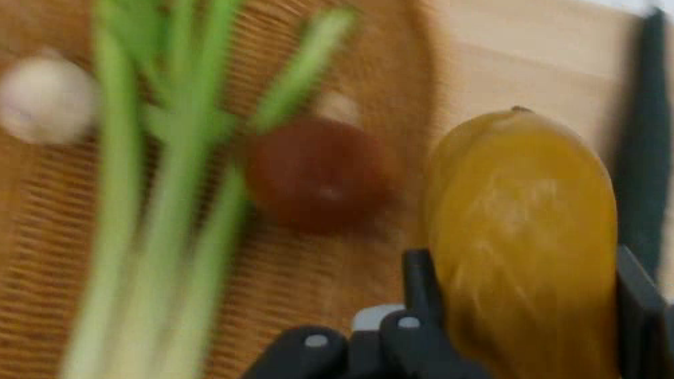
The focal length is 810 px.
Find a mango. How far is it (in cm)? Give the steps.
Position in the image: (525, 242)
Endpoints: (433, 264), (616, 259)
Span in the image = √((616 - 433)² + (264 - 259)²) = 183 px
Real span ≈ 3.9 cm
Distance = focal length × real span / span in the image = 810 × 3.9 / 183 = 17.3 cm
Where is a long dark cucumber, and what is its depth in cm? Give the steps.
Position in the image: (646, 132)
Endpoints: (614, 143), (673, 145)
Span in the image = √((673 - 614)² + (145 - 143)²) = 59 px
Real span ≈ 3.2 cm
Distance = focal length × real span / span in the image = 810 × 3.2 / 59 = 43.9 cm
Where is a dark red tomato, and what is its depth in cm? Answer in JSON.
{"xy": [316, 172], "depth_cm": 37.1}
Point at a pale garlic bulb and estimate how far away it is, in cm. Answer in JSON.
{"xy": [43, 101], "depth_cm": 40.6}
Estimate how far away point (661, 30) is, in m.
0.47
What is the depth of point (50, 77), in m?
0.41
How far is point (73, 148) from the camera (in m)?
0.43
